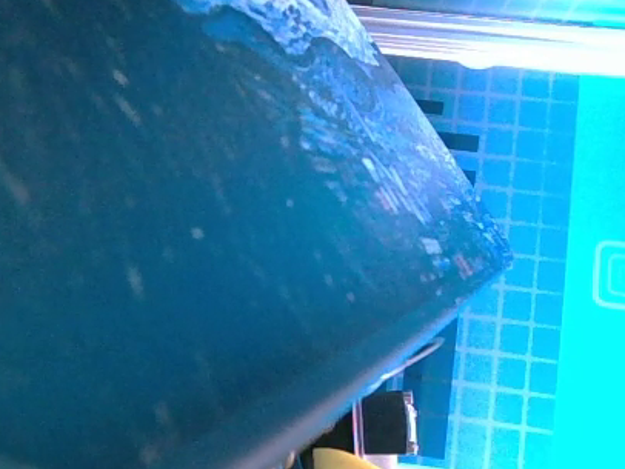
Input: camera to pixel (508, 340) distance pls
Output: 67.4 cm
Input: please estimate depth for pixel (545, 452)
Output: 64.6 cm
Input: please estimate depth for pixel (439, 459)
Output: 64.5 cm
